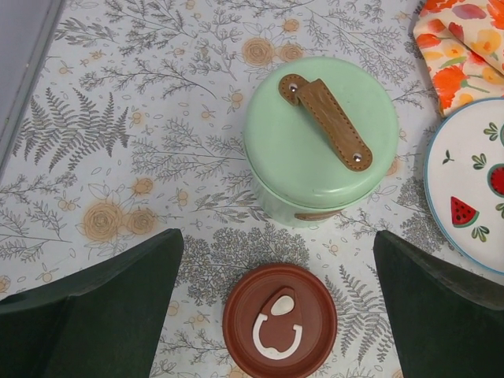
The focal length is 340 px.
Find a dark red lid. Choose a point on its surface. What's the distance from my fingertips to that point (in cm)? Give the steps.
Where the fingertips would meet: at (278, 235), depth ≈ 14.9 cm
Dark red lid: at (280, 315), depth ≈ 33.2 cm
Ahead = object depth − fingertip depth = 33.2 − 14.9 = 18.3 cm
Right of the fingertips ≈ -0.1 cm
Down from the fingertips ≈ 10.2 cm
Distance = √(ahead² + right² + down²) = √(18.3² + (-0.1)² + 10.2²) = 21.0 cm
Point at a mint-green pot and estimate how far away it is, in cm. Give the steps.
Location: (308, 187)
Opposite edges: (304, 59), (338, 212)
Size in the image = √((338 − 304)² + (212 − 59)²) = 157 px
Real size ≈ 10.7 cm
Distance = focal length × real size ÷ size in the image = 340 × 10.7 ÷ 157 = 23.2 cm
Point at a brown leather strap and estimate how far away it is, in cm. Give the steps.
Location: (305, 94)
Opposite edges: (289, 74), (370, 163)
Size in the image = √((370 − 289)² + (163 − 74)²) = 120 px
Real size ≈ 8.1 cm
Distance = focal length × real size ÷ size in the image = 340 × 8.1 ÷ 120 = 22.9 cm
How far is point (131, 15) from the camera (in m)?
0.413
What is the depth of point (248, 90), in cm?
40.0
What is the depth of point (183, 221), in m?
0.365
